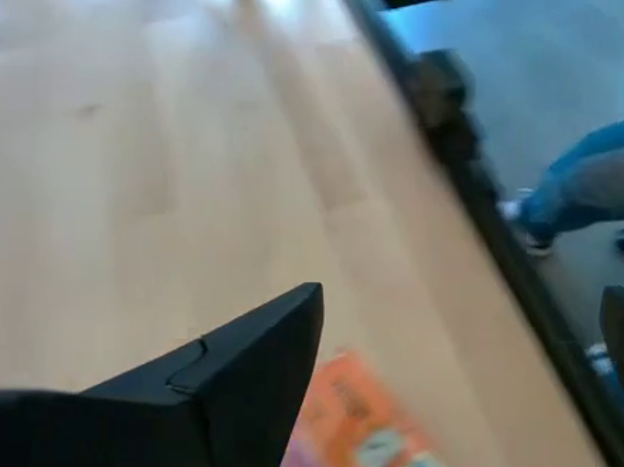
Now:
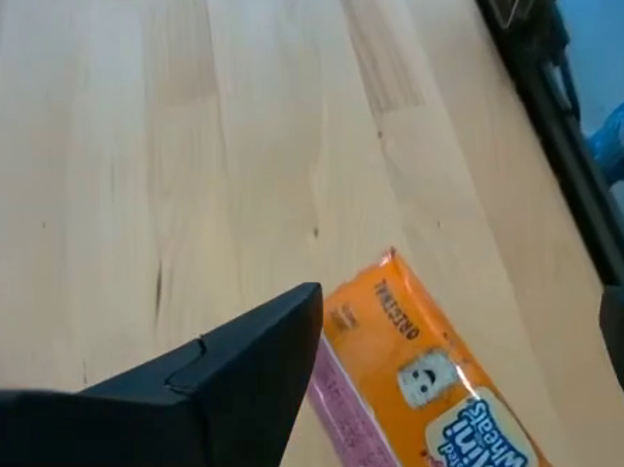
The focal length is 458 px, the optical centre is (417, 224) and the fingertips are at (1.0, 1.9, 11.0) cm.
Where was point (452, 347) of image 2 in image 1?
[399, 421]
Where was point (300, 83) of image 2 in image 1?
[253, 191]
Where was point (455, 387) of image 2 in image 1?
[401, 453]
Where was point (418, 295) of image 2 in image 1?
[367, 383]
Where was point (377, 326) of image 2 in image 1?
[335, 412]
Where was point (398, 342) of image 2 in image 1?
[353, 422]
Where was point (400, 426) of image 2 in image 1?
out of view
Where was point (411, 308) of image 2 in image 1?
[362, 394]
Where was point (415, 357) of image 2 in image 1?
[368, 433]
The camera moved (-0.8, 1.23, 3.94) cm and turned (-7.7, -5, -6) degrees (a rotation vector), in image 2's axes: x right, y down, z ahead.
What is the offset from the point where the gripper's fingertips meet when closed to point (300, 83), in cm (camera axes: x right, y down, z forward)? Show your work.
Same point in image 1: (253, 191)
Lens distortion: small
Corrected for the turn = (253, 191) rotated by (7.7, 5, 6) degrees = (301, 115)
Disparity in y = 115 - 83 = 32 px
Pixels from centre = 115 - 224 = -109 px
Depth = (focal length × move down - pixels from centre × move ahead) / disparity = (458 × 1.23 - (-109) × 3.94) / 32 = (563.34 - (-429.46)) / 32 = 992.8 / 32 = 31.0 cm
Right of the camera = (x - centre x) × depth / focal length = (300 - 417) × 31.0 / 458 = -7.9 cm
Down from the camera = (y - centre y) × depth / focal length = (83 - 224) × 31.0 / 458 = -9.5 cm
Offset = (right, down, depth) - fingertips = (-7.9, -9.5, 31.0) - (1.0, 1.9, 11.0) = (-8.9, -11.4, 20.0) cm
Would the fingertips close on that exact spot? no
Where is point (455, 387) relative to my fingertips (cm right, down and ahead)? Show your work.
Same point in image 1: (401, 453)
Lens distortion: small
Corrected for the turn = (401, 453) rotated by (7.7, 5, 6) degrees = (421, 380)
Disparity in x = 421 - 455 = -34 px
Pixels from centre = 421 - 417 = 4 px
Depth = (focal length × move right - pixels from centre × move ahead) / disparity = (458 × (-0.8) - 4 × 3.94) / (-34) = (-366.4 - 15.76) / (-34) = -382.16 / (-34) = 11.2 cm
Right of the camera = (x - centre x) × depth / focal length = (455 - 417) × 11.2 / 458 = 0.9 cm
Down from the camera = (y - centre y) × depth / focal length = (387 - 224) × 11.2 / 458 = 4.0 cm
Offset = (right, down, depth) - fingertips = (0.9, 4.0, 11.2) - (1.0, 1.9, 11.0) = (-0.1, 2.1, 0.2) cm
Would the fingertips close on that exact spot? no
